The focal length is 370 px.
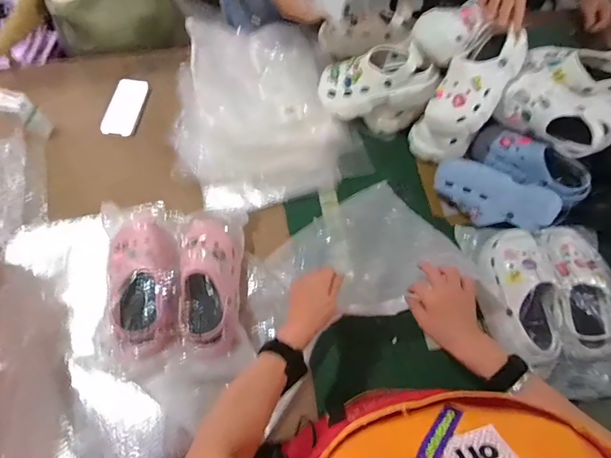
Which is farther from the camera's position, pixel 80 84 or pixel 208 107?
pixel 80 84

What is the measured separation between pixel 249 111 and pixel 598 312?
2.666 feet

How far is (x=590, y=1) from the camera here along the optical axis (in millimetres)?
1067

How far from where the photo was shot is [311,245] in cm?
80.0

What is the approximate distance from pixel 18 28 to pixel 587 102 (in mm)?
1414

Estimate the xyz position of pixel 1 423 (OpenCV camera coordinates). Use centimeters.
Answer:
(-51.2, 32.8, 62.8)

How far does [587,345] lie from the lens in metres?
0.675

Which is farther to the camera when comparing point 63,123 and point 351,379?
point 63,123

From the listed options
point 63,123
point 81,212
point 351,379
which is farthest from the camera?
point 63,123

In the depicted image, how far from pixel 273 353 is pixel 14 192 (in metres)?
0.758

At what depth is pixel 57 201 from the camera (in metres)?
0.834

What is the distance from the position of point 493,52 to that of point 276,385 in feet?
2.390

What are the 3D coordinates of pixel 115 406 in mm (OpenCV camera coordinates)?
(-337, 316, 662)

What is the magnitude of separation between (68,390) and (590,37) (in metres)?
1.598

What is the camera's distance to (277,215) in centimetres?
84.9

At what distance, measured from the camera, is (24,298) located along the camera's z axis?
2.281 ft

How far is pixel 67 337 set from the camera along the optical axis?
2.309ft

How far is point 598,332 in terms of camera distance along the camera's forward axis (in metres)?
0.676

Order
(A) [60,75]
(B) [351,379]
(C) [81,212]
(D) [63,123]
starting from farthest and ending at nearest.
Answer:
(A) [60,75], (D) [63,123], (C) [81,212], (B) [351,379]

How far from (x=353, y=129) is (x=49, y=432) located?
860mm

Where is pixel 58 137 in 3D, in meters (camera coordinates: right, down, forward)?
(-0.609, -0.226, 0.922)

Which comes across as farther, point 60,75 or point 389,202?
point 60,75

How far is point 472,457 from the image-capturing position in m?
0.256
